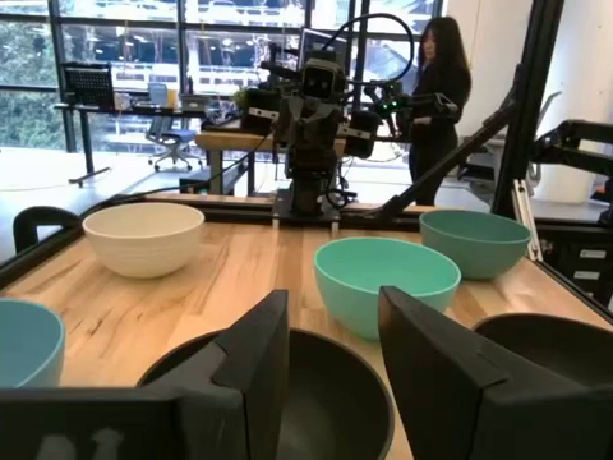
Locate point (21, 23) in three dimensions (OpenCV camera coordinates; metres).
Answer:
(-3.102, -2.239, 4.370)

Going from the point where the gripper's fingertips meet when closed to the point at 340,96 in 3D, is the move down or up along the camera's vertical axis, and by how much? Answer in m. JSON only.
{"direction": "up", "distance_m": 0.206}

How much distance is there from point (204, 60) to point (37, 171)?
7.311 ft

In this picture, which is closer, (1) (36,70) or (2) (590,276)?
(2) (590,276)

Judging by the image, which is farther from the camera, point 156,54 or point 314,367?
point 156,54

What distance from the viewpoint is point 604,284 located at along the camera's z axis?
31.20 inches

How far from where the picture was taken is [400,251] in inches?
19.76

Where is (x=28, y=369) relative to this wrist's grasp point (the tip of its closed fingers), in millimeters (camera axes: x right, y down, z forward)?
(-221, 88, 198)

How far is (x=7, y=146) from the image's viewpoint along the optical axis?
477.2 cm

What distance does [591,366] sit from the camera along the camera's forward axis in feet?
1.083

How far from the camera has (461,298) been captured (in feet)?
1.728

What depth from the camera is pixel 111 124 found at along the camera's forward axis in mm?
4778

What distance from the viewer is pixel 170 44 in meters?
4.490

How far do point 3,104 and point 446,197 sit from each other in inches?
196.39

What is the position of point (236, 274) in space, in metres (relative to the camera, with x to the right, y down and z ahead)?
(-0.095, 0.060, 0.561)

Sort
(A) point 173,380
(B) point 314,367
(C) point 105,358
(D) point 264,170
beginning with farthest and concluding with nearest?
(D) point 264,170
(C) point 105,358
(B) point 314,367
(A) point 173,380

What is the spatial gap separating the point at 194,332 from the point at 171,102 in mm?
4367

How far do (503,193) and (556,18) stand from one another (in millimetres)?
287

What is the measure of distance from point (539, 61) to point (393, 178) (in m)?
3.235

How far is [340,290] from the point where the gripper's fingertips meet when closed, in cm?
28.8

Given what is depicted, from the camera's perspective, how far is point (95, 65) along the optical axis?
4102 millimetres

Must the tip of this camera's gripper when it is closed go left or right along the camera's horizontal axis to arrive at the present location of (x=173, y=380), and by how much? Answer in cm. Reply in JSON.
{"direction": "left", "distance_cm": 2.7}

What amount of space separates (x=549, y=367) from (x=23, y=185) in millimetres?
4735

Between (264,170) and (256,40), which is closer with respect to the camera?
(264,170)

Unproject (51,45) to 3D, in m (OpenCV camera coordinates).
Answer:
(-2.809, -2.032, 4.446)

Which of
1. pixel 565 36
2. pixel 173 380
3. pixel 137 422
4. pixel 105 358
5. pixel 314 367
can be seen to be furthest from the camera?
pixel 565 36

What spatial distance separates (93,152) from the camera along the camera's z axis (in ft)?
15.923
